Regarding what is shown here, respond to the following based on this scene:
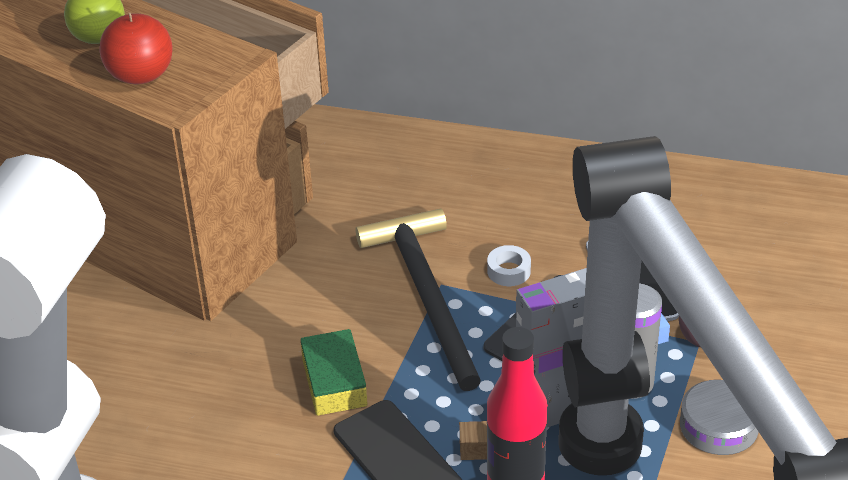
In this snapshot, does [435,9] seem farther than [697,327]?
Yes

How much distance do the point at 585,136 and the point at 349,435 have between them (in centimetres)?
63.0

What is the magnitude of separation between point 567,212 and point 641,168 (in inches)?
22.77

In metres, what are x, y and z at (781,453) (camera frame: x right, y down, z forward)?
(0.317, 0.189, 1.410)

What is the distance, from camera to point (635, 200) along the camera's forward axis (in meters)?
1.432

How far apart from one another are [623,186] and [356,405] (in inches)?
18.93

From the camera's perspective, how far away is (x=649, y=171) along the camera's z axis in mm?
1430

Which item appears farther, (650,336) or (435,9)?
(435,9)

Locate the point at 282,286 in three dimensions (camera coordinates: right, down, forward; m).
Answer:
(-0.171, 0.056, 1.920)

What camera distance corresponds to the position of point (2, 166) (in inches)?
53.31

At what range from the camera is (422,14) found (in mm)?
2090

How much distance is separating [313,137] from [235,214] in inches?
12.71

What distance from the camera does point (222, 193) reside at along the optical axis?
1800mm

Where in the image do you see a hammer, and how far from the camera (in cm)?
(425, 283), 188.0 cm

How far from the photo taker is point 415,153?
2104mm

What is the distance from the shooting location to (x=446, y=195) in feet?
6.686

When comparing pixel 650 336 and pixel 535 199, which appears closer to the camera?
pixel 650 336

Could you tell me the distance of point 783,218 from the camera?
6.519 feet
